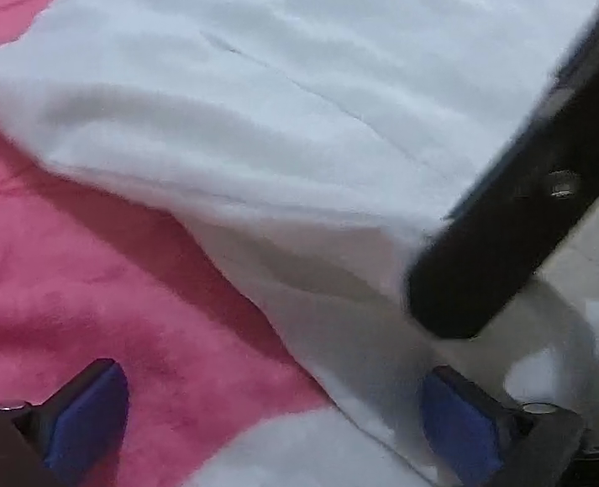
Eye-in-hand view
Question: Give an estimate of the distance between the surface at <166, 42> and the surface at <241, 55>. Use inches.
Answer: About 1.1 in apart.

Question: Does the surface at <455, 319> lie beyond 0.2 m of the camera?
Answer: no

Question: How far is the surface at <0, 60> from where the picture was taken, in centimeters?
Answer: 19.4 cm or so.

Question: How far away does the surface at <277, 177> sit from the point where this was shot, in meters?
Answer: Roughly 0.171 m from the viewpoint.

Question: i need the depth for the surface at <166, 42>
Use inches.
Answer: That's 8.2 in.

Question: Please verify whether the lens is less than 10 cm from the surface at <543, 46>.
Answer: no

